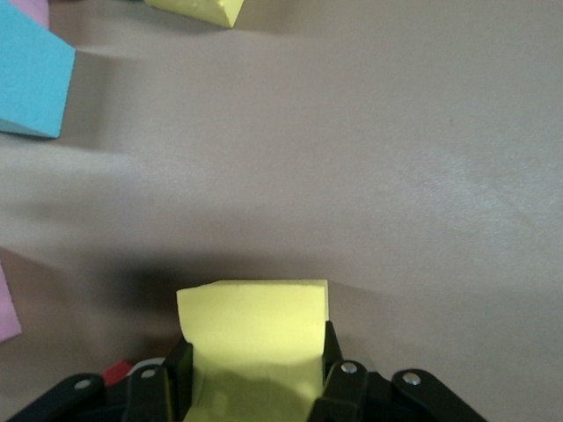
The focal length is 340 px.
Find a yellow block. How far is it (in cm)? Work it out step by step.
Position in the image: (255, 333)
Endpoints: (194, 351), (322, 351)
Apparent size = 322 - 194 = 128 px
Real size ≈ 4.8 cm
Depth = focal length · real size / apparent size = 340 · 4.8 / 128 = 12.8 cm
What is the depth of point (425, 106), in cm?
18.4
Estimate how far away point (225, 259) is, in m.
0.190
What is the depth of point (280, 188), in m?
0.190
